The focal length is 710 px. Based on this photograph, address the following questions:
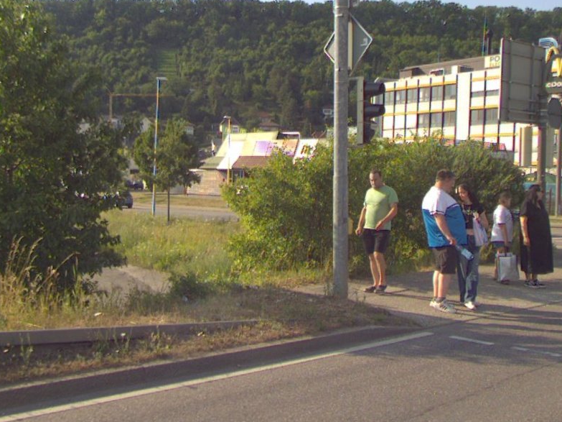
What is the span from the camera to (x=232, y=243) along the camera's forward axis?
1282 centimetres

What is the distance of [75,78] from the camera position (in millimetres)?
9573

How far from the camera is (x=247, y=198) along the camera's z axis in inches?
515

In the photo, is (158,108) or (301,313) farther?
(158,108)

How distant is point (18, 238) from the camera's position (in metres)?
9.18

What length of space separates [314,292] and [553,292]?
4.14 m

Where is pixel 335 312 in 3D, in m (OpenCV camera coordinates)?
(0.59, 1.08, 8.08)

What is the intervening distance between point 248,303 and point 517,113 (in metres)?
14.1

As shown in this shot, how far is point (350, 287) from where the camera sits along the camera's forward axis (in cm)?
1060

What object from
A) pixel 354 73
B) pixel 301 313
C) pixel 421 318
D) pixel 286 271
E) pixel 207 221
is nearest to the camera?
pixel 301 313

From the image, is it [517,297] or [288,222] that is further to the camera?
[288,222]

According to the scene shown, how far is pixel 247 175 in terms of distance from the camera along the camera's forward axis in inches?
521

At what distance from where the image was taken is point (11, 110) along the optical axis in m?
9.99

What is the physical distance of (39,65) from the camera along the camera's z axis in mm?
9534

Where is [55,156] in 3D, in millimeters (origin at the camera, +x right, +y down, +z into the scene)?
(-3145, -733, 9645)

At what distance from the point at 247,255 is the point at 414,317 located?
5.26 m

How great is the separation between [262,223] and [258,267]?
0.73m

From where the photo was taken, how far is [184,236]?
30.4 meters

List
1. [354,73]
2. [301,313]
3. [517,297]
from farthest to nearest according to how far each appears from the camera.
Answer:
[517,297], [354,73], [301,313]

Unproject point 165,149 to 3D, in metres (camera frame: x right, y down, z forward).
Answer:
(-5.81, -2.93, 35.10)

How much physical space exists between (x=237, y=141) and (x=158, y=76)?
36621mm

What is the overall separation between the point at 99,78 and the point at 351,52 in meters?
3.47

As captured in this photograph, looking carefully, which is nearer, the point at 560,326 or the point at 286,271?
the point at 560,326
